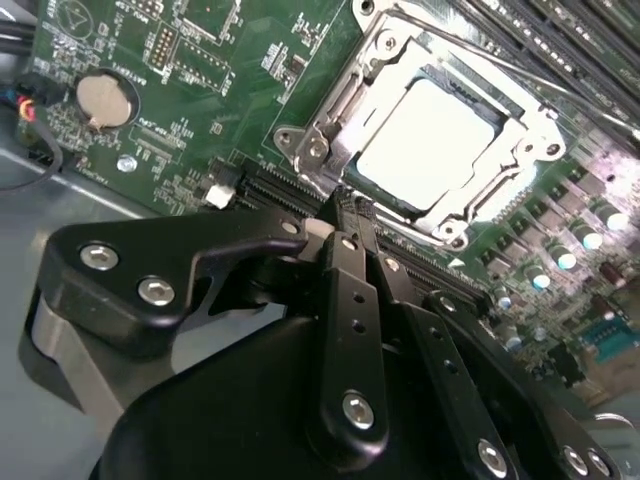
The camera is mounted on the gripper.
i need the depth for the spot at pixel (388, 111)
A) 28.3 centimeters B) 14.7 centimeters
B
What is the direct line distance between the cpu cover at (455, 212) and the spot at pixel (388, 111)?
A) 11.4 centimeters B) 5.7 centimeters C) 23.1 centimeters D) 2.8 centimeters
B
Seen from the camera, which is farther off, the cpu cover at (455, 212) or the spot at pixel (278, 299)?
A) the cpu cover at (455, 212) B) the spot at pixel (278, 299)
A
